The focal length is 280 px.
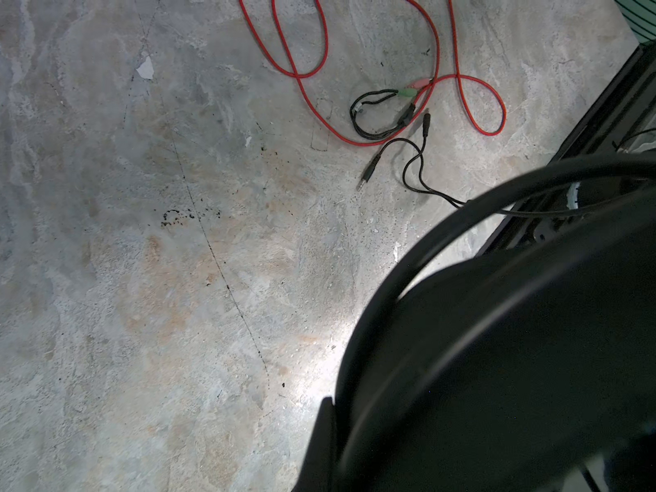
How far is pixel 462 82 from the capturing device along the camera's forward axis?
0.351 metres

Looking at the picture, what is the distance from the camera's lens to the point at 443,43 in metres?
0.346

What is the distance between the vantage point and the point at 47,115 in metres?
0.272

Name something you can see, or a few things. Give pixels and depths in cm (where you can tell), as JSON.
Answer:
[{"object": "red cable", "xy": [299, 77]}, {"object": "loose plug", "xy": [370, 169], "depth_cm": 32.3}]

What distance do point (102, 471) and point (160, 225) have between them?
0.767ft

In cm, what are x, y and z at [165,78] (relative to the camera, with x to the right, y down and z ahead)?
(-16.3, -15.7, 29.0)

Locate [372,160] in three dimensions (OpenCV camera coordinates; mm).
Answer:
(54, -94, 326)

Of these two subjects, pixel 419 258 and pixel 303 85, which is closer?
pixel 419 258

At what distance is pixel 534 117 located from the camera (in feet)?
1.219

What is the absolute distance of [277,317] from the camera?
0.309 meters

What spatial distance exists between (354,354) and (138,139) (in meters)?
0.311

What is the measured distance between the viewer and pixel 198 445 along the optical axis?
293 mm

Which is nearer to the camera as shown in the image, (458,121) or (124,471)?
(124,471)

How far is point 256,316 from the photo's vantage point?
0.304 meters

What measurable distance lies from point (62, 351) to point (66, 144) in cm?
18.3

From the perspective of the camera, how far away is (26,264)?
268mm

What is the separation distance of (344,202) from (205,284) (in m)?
0.172

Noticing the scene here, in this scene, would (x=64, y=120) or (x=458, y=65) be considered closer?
(x=64, y=120)
